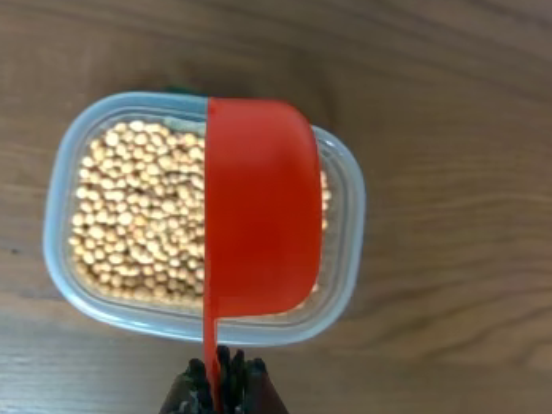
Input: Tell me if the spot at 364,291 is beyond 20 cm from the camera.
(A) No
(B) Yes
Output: (B) Yes
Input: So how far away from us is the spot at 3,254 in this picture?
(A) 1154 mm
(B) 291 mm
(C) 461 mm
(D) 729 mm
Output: (B) 291 mm
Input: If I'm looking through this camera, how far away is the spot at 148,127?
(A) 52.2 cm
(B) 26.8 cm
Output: (B) 26.8 cm
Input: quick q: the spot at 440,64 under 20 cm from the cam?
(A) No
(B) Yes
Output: (A) No
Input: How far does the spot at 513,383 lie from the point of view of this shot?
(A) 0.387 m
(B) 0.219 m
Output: (A) 0.387 m
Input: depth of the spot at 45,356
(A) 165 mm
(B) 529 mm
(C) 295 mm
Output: (C) 295 mm
